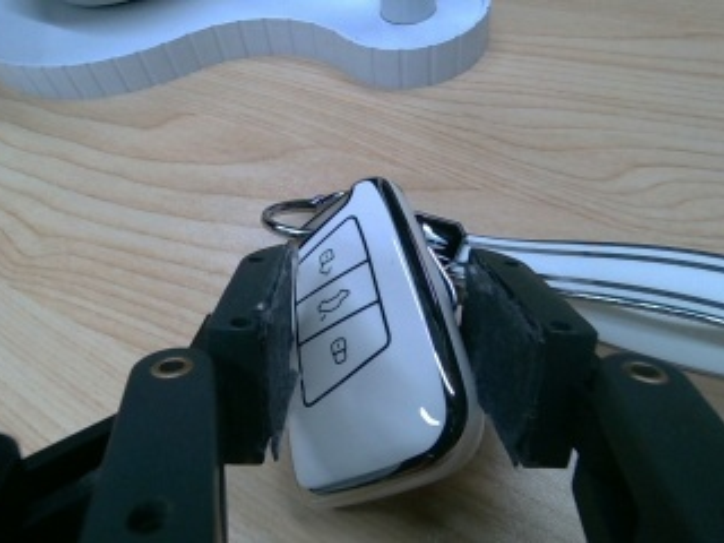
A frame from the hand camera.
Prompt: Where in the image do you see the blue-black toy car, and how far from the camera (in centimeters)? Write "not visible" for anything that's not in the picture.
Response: not visible

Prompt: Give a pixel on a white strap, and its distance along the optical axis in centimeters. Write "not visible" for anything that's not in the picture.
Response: <652, 297>, 10.1cm

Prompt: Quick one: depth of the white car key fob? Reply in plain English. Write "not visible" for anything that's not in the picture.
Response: Estimated at 9.3cm.

